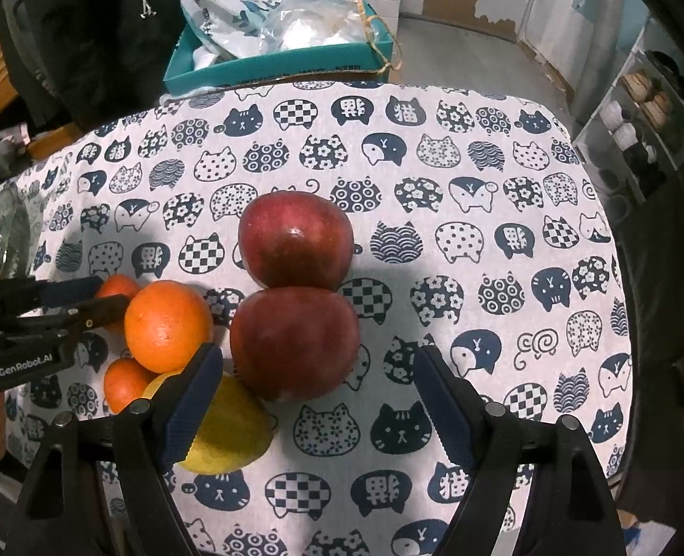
Is the spot at pixel (131, 193) nearer than 10 cm to the camera or not? Yes or no?
=> No
Give me the depth of the spot at pixel (500, 178). In centimeters, please.
=> 23.3 cm
distance camera the spot at pixel (470, 341)
In centimeters, please.
=> 19.4 cm
Find the distance between the spot at pixel (238, 496) and the camera. In centimeters, please.
=> 14.3 cm
The spot at pixel (500, 178) from the spot at pixel (131, 193), distance in centimeters?
=> 35.4 cm
